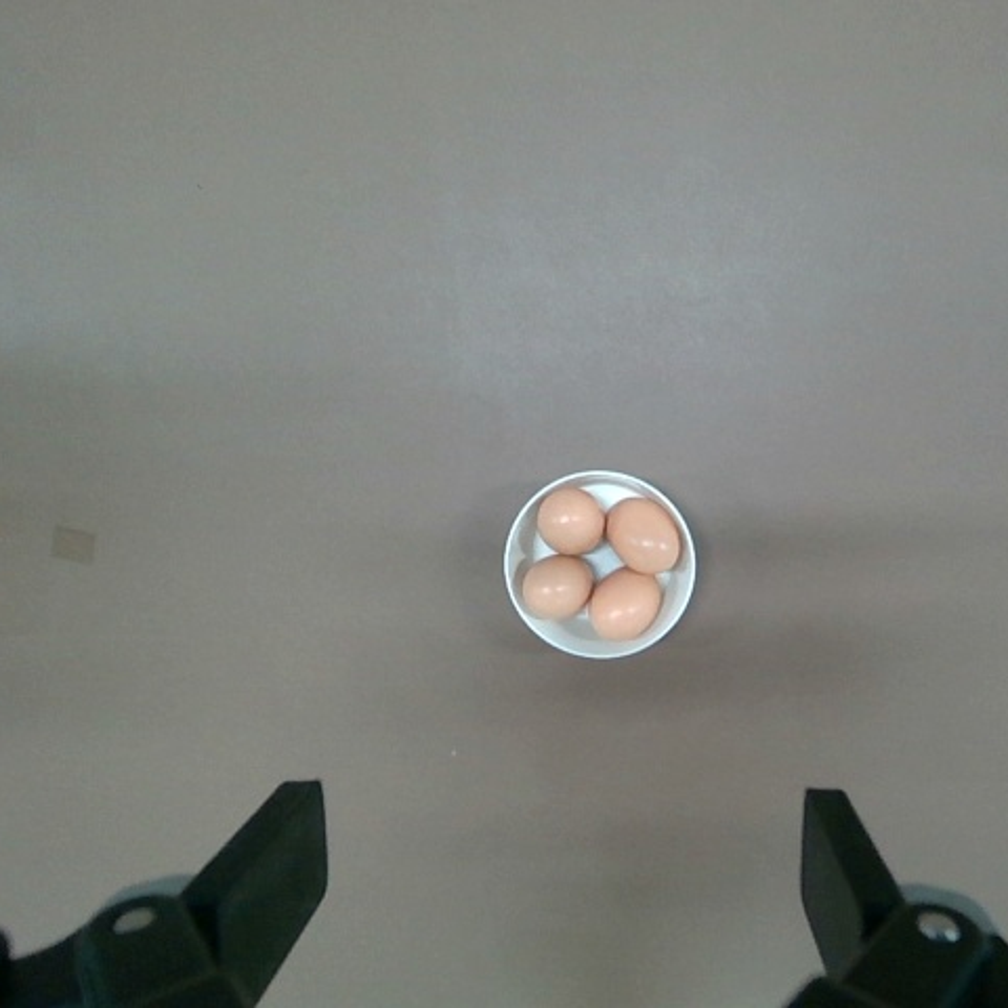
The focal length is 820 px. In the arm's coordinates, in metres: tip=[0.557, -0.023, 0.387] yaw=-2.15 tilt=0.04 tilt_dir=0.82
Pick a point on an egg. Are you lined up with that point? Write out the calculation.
Egg: at (641, 530)
Where the gripper would land: (623, 542)
Offset right in the picture ≈ 0.012 m
Offset up in the picture ≈ 0.008 m
Picture right, in the arm's axes = (cos(yaw), sin(yaw)) = (cos(-2.15), sin(-2.15)) = (-0.547, -0.837)
Picture up, in the arm's axes = (-sin(yaw), cos(yaw)) = (0.837, -0.547)
Move = offset right × picture right + offset up × picture up = 0.012 × (-0.547, -0.837) + 0.008 × (0.837, -0.547) = (0.000, -0.014) m
Target = tip + move = (0.557, -0.023) + (0.000, -0.014) = (0.557, -0.037) m
Length of the move = √(0.000² + (-0.014)²) = 0.014 m
Lined up (within 0.02 m)? 0.014 < 0.02, so yes
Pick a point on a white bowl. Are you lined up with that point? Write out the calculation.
White bowl: at (570, 635)
Where the gripper would land: (623, 542)
Offset right in the picture ≈ -0.035 m
Offset up in the picture ≈ -0.061 m
Picture right, in the arm's axes = (cos(yaw), sin(yaw)) = (cos(-2.15), sin(-2.15)) = (-0.547, -0.837)
Picture up, in the arm's axes = (-sin(yaw), cos(yaw)) = (0.837, -0.547)
Move = offset right × picture right + offset up × picture up = -0.035 × (-0.547, -0.837) + (-0.061) × (0.837, -0.547) = (-0.032, 0.063) m
Target = tip + move = (0.557, -0.023) + (-0.032, 0.063) = (0.525, 0.040) m
Length of the move = √((-0.032)² + 0.063²) = 0.071 m
Lined up (within 0.02 m)? 0.071 ≥ 0.02, so no
